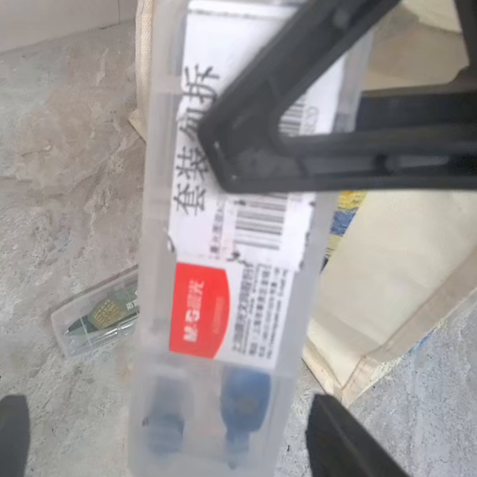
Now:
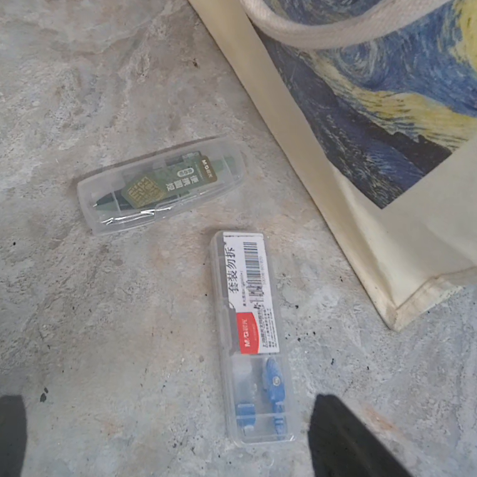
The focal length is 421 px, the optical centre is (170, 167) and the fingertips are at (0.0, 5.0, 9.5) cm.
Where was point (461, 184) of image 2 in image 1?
[342, 282]
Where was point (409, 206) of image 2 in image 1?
[318, 301]
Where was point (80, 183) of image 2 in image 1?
[54, 313]
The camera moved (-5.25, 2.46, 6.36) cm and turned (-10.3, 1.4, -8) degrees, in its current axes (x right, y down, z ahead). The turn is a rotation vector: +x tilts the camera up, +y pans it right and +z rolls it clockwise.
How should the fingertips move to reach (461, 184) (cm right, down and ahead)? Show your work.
Same point in image 1: (342, 282)
Lens distortion: small
Corrected for the turn = (342, 282) rotated by (10.3, -1.4, 8) degrees = (313, 224)
Disparity in x = 313 - 461 = -148 px
Pixels from centre = 313 - 170 = 143 px
Depth = (focal length * move right - pixels from centre * move ahead) / disparity = (421 * (-5.25) - 143 * 6.36) / (-148) = (-2210.25 - 909.48) / (-148) = -3119.73 / (-148) = 21.1 cm
Right of the camera = (x - centre x) * depth / focal length = (461 - 170) * 21.1 / 421 = 14.6 cm
Down from the camera = (y - centre y) * depth / focal length = (184 - 167) * 21.1 / 421 = 0.9 cm
Offset = (right, down, depth) - fingertips = (14.6, 0.9, 21.1) - (0.0, 5.0, 9.5) = (14.6, -4.1, 11.6) cm
Would the fingertips close on that exact spot? no
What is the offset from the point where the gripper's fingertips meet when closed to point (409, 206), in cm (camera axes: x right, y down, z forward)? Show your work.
Same point in image 1: (318, 301)
Lens distortion: small
Corrected for the turn = (318, 301) rotated by (10.3, -1.4, 8) degrees = (287, 238)
Disparity in x = 287 - 409 = -122 px
Pixels from centre = 287 - 170 = 117 px
Depth = (focal length * move right - pixels from centre * move ahead) / disparity = (421 * (-5.25) - 117 * 6.36) / (-122) = (-2210.25 - 744.12) / (-122) = -2954.37 / (-122) = 24.2 cm
Right of the camera ≈ 13.8 cm
Down from the camera ≈ 2.1 cm
Offset = (right, down, depth) - fingertips = (13.8, 2.1, 24.2) - (0.0, 5.0, 9.5) = (13.8, -2.9, 14.7) cm
Would the fingertips close on that exact spot? no
